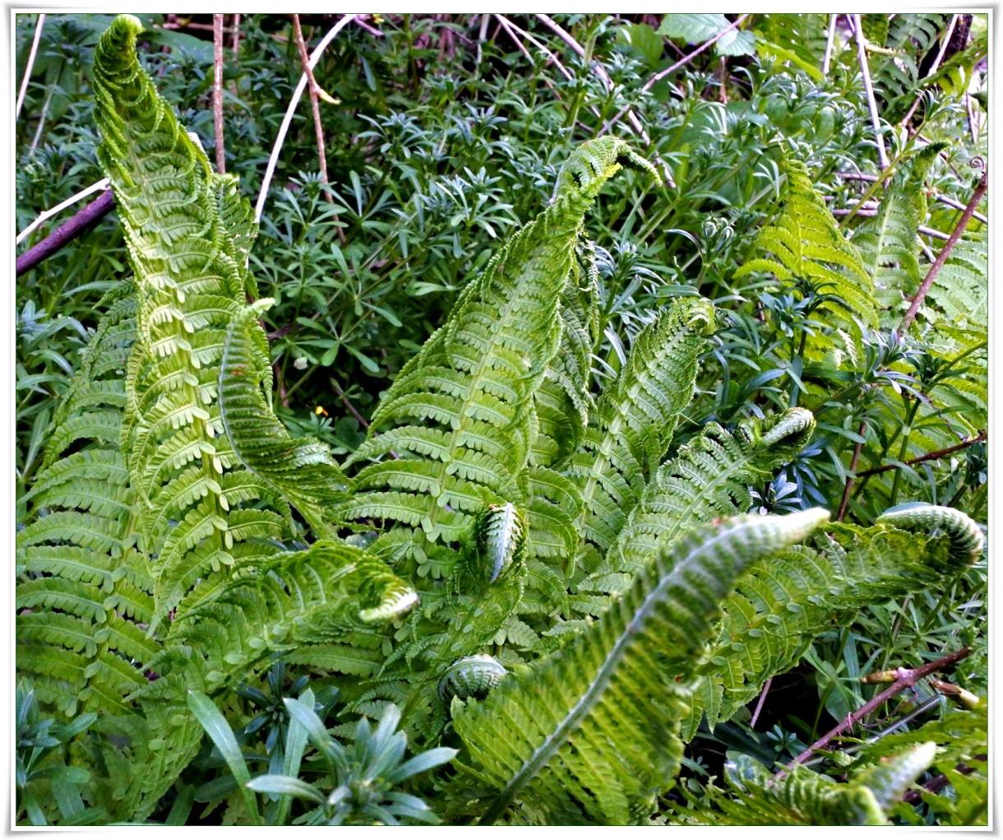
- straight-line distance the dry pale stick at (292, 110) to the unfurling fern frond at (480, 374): 1.5 feet.
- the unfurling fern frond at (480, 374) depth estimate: 3.6 feet.
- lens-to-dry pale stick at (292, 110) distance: 4.6 feet.
